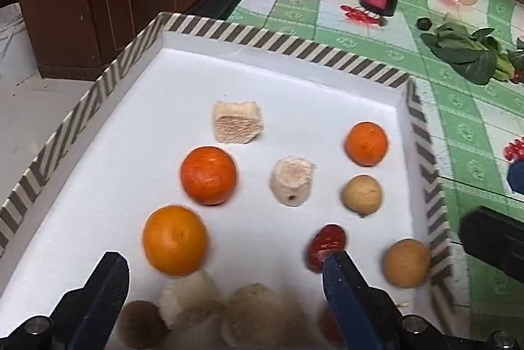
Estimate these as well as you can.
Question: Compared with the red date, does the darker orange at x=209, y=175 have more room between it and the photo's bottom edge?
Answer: yes

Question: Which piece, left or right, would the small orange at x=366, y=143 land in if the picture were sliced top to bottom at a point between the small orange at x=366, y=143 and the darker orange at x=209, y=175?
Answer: right

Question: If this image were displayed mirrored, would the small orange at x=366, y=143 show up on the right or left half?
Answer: left

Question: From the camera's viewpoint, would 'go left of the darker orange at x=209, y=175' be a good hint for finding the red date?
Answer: no

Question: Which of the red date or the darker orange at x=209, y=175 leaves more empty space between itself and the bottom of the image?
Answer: the darker orange

